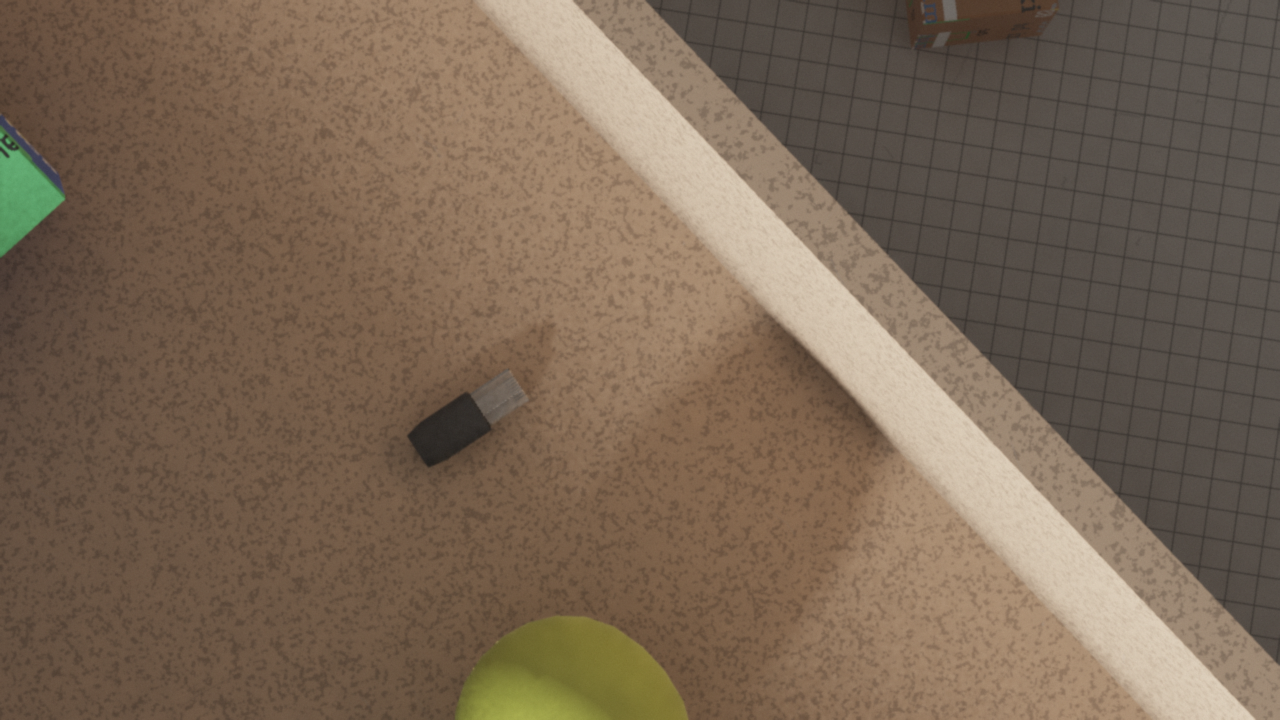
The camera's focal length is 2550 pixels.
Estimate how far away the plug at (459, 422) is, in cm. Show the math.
Real size ≈ 3.9 cm
Opposite edges: (417, 451), (518, 384)
Size in pixels = sqrt((518 - 417)^2 + (451 - 384)^2) = 121 px
Depth = focal length * real size / size in pixels = 2550 * 3.9 / 121 = 82.2 cm
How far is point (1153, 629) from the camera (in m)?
0.667
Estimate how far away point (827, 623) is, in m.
0.812
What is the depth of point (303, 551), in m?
0.816
